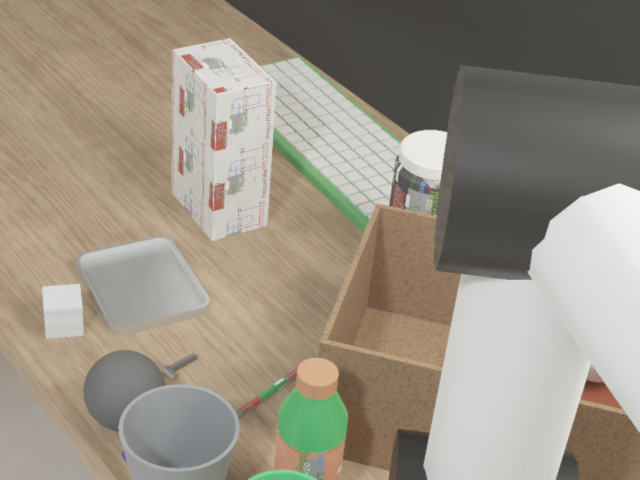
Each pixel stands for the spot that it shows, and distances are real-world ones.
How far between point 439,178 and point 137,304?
30.4 centimetres

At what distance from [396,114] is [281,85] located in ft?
0.81

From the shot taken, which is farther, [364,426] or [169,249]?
[169,249]

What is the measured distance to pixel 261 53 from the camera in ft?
5.08

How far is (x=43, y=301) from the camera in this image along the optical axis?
107.1 centimetres

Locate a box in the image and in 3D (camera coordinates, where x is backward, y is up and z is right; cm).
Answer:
(222, 137), at (-114.8, 9.8, -9.3)

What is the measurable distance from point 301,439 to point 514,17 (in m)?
0.71

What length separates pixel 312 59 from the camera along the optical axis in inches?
69.68

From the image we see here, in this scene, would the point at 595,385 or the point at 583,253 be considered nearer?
the point at 583,253

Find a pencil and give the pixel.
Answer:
[266, 393]

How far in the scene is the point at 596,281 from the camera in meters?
0.54

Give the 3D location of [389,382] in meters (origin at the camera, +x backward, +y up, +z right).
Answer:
(-0.931, -0.110, 0.054)

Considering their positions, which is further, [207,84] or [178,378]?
[207,84]

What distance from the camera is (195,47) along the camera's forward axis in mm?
1186

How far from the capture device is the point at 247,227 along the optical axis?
1232 mm

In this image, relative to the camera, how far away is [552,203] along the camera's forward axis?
55.7 cm

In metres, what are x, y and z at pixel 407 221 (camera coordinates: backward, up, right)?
(-1.080, 0.017, 0.079)

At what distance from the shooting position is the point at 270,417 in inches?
40.34

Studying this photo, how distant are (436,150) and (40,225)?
0.41 meters
